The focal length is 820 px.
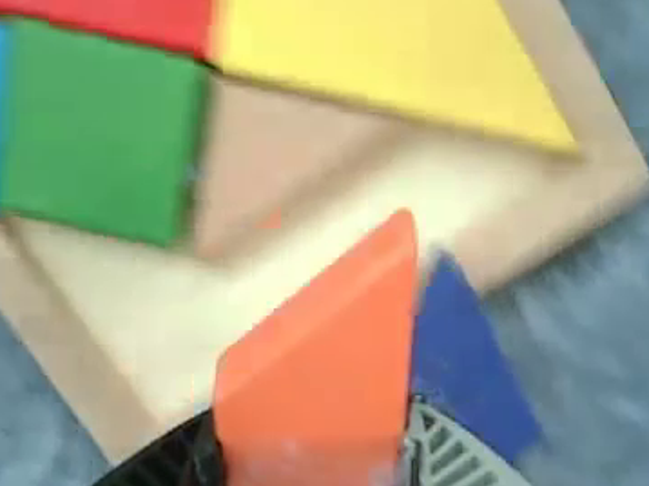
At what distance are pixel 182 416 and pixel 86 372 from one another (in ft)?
0.07

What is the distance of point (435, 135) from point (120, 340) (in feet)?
0.25

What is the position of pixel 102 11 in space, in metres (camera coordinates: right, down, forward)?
(-0.040, -0.041, 0.150)

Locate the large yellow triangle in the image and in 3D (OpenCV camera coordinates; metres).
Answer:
(390, 15), at (0.012, -0.040, 0.150)

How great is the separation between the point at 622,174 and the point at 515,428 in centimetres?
5.2

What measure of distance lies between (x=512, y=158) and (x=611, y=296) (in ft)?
0.12

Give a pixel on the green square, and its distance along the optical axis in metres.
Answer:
(102,133), 0.153 metres

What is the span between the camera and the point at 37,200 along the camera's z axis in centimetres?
15.5

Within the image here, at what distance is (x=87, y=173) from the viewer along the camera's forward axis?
154 mm

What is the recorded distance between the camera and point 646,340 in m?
0.17

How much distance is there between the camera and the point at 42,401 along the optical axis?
171mm

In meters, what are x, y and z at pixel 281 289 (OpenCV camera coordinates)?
(-0.009, 0.009, 0.165)

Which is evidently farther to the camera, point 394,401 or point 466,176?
point 466,176

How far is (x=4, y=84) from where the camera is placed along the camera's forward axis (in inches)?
5.97

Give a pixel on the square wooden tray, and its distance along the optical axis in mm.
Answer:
[64,345], 161 mm

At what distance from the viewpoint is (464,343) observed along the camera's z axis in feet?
0.51

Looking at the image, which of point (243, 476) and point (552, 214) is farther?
point (552, 214)

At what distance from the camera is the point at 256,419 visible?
120 mm

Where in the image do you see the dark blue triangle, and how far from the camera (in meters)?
[472,370], 0.157 meters

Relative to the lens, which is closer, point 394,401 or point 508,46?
point 394,401

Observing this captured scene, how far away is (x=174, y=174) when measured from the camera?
0.15m
